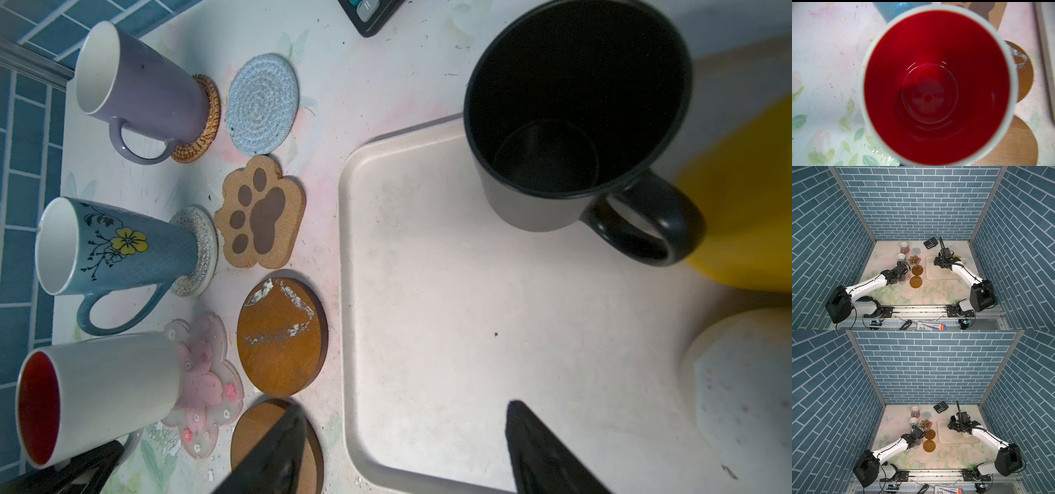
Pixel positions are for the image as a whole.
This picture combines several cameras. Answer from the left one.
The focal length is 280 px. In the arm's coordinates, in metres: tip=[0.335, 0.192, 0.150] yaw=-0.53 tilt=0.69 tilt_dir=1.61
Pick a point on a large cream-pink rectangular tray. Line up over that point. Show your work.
Large cream-pink rectangular tray: at (428, 299)
Spot straight below the gripper: (468, 343)
Gap right in the picture ≈ -0.032 m
Gap up in the picture ≈ 0.031 m
Picture right, in the arm's axes = (cos(yaw), sin(yaw)) = (cos(-0.53), sin(-0.53)) = (0.863, -0.506)
Picture up, in the arm's axes = (-sin(yaw), cos(yaw)) = (0.506, 0.863)
Move = gap right * picture right + gap up * picture up = -0.032 * (0.863, -0.506) + 0.031 * (0.506, 0.863) = (-0.012, 0.043) m
Goal = tip + move = (0.335, 0.192) + (-0.012, 0.043) = (0.323, 0.235) m
Length of the move = sqrt((-0.012)^2 + 0.043^2) = 0.045 m
Lined up before moving (within 0.02 m)? 0.045 >= 0.02, so no
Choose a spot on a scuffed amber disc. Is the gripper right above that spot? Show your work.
Scuffed amber disc: at (280, 337)
Spot straight below the gripper: (468, 343)
Gap right in the picture ≈ -0.182 m
Gap up in the picture ≈ -0.007 m (measured in the arm's xy plane; from this camera angle, the point appears above the landing spot)
Picture right, in the arm's axes = (cos(yaw), sin(yaw)) = (cos(-0.53), sin(-0.53)) = (0.863, -0.506)
Picture up, in the arm's axes = (-sin(yaw), cos(yaw)) = (0.506, 0.863)
Move = gap right * picture right + gap up * picture up = -0.182 * (0.863, -0.506) + (-0.007) * (0.506, 0.863) = (-0.161, 0.086) m
Goal = tip + move = (0.335, 0.192) + (-0.161, 0.086) = (0.174, 0.278) m
Length of the move = sqrt((-0.161)^2 + 0.086^2) = 0.183 m
Lined up (within 0.02 m)? 0.183 >= 0.02, so no
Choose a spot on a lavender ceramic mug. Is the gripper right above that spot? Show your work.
Lavender ceramic mug: at (141, 90)
Spot straight below the gripper: (468, 343)
Gap right in the picture ≈ -0.307 m
Gap up in the picture ≈ 0.227 m
Picture right, in the arm's axes = (cos(yaw), sin(yaw)) = (cos(-0.53), sin(-0.53)) = (0.863, -0.506)
Picture up, in the arm's axes = (-sin(yaw), cos(yaw)) = (0.506, 0.863)
Move = gap right * picture right + gap up * picture up = -0.307 * (0.863, -0.506) + 0.227 * (0.506, 0.863) = (-0.150, 0.351) m
Goal = tip + move = (0.335, 0.192) + (-0.150, 0.351) = (0.185, 0.543) m
Length of the move = sqrt((-0.150)^2 + 0.351^2) = 0.382 m
Lined up (within 0.02 m)? 0.382 >= 0.02, so no
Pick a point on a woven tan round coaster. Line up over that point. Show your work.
Woven tan round coaster: at (213, 115)
Spot straight below the gripper: (468, 343)
Gap right in the picture ≈ -0.303 m
Gap up in the picture ≈ 0.240 m
Picture right, in the arm's axes = (cos(yaw), sin(yaw)) = (cos(-0.53), sin(-0.53)) = (0.863, -0.506)
Picture up, in the arm's axes = (-sin(yaw), cos(yaw)) = (0.506, 0.863)
Move = gap right * picture right + gap up * picture up = -0.303 * (0.863, -0.506) + 0.240 * (0.506, 0.863) = (-0.140, 0.360) m
Goal = tip + move = (0.335, 0.192) + (-0.140, 0.360) = (0.195, 0.552) m
Length of the move = sqrt((-0.140)^2 + 0.360^2) = 0.386 m
Lined up before moving (within 0.02 m)? 0.386 >= 0.02, so no
